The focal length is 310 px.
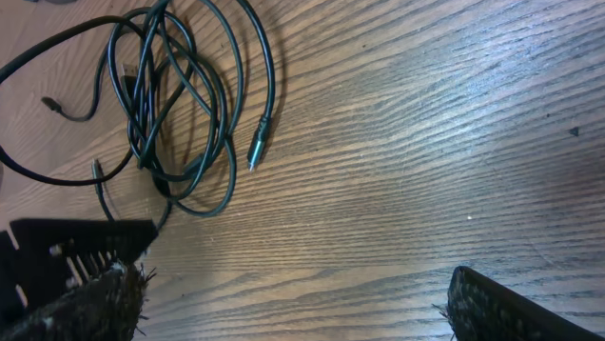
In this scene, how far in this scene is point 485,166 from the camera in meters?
0.145

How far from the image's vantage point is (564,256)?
0.133m

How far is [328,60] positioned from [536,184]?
0.123 m

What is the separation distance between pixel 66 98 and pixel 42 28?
108 millimetres

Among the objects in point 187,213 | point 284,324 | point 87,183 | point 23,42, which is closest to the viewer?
point 284,324

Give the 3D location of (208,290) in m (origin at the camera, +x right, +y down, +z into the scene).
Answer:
(-0.083, 0.106, 0.272)

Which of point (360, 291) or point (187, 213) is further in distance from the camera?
point (187, 213)

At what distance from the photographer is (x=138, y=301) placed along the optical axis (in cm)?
9.1

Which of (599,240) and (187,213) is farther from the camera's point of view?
(187,213)

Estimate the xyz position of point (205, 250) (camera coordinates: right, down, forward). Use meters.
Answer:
(-0.084, 0.070, 0.267)

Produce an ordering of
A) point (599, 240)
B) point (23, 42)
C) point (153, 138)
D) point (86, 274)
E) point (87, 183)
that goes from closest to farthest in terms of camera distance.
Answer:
point (599, 240) → point (86, 274) → point (153, 138) → point (87, 183) → point (23, 42)

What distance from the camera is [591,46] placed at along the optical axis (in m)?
0.121

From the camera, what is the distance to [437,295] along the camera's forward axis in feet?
0.541

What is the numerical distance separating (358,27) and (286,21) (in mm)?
50

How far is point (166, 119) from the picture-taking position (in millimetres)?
276

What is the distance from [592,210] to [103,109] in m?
0.409

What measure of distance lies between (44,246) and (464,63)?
0.808 ft

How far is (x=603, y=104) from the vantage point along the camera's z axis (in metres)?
0.121

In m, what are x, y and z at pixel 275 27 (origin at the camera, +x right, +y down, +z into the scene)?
(-0.018, -0.093, 0.200)

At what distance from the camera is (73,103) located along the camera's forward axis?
1.235 feet

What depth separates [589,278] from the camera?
0.130 meters

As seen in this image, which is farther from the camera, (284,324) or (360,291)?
(284,324)

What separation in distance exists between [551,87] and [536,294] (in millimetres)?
92
